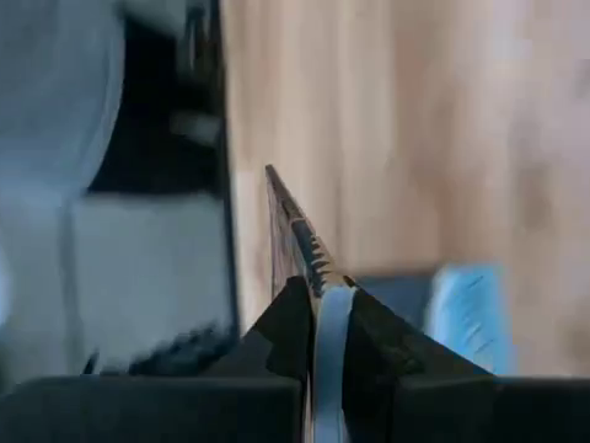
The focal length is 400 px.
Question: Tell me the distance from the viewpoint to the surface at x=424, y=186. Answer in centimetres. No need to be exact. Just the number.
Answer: 36

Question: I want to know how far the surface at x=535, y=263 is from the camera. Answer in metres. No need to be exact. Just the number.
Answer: 0.32

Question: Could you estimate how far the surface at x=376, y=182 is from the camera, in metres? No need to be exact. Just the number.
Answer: 0.38

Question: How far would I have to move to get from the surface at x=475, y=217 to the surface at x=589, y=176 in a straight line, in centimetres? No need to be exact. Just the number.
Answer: 8

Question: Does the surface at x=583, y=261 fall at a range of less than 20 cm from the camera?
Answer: No

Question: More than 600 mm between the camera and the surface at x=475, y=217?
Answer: No

